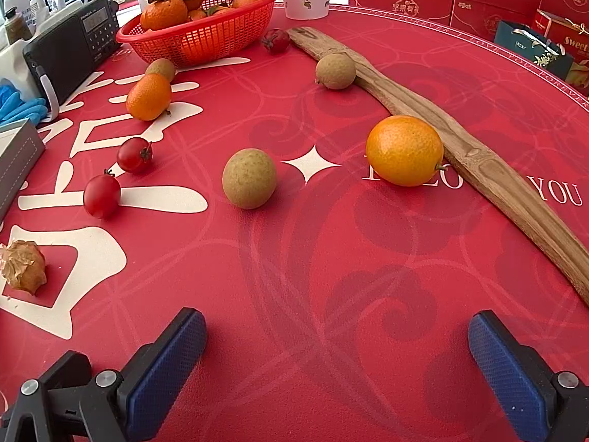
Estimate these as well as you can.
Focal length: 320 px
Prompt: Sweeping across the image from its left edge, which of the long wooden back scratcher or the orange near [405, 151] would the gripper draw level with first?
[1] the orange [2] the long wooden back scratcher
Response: [1] the orange

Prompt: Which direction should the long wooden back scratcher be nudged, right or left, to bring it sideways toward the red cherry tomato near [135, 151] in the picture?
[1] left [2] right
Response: [1] left

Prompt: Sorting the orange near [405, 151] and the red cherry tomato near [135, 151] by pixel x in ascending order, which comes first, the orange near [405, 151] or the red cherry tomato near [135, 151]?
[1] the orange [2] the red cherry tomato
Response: [2] the red cherry tomato

